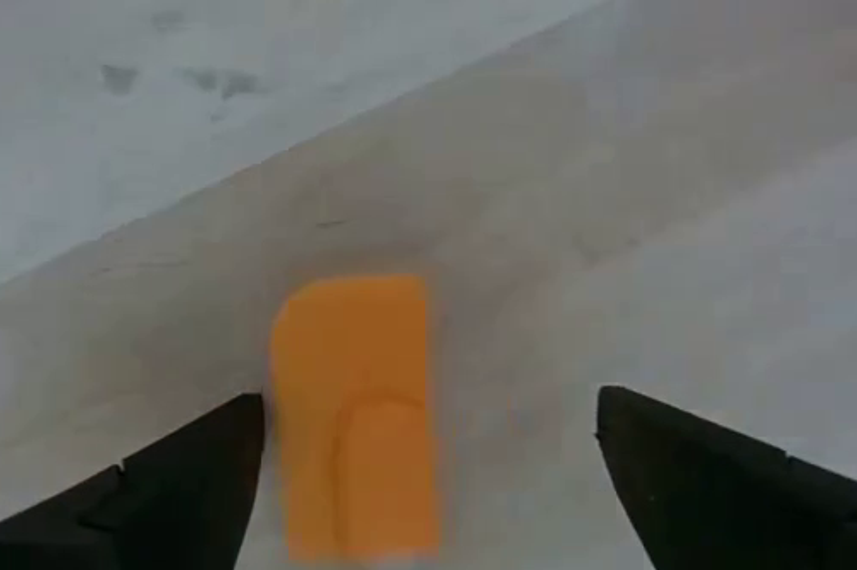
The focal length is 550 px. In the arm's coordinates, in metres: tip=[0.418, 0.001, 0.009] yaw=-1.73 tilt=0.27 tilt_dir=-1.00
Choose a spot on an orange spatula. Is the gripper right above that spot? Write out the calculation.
Orange spatula: at (355, 410)
Spot straight below the gripper: (422, 405)
Error right in the picture: about -0.013 m
Error up in the picture: about 0.000 m
Picture right, in the arm's axes = (cos(yaw), sin(yaw)) = (cos(-1.73), sin(-1.73)) = (-0.159, -0.987)
Picture up, in the arm's axes = (-sin(yaw), cos(yaw)) = (0.987, -0.159)
Move = error right * picture right + error up * picture up = -0.013 * (-0.159, -0.987) + 0.000 * (0.987, -0.159) = (0.002, 0.013) m
Target = tip + move = (0.418, 0.001) + (0.002, 0.013) = (0.420, 0.014) m
Length of the move = sqrt(0.002^2 + 0.013^2) = 0.013 m
Lined up (within 0.02 m)? 0.013 < 0.02, so yes
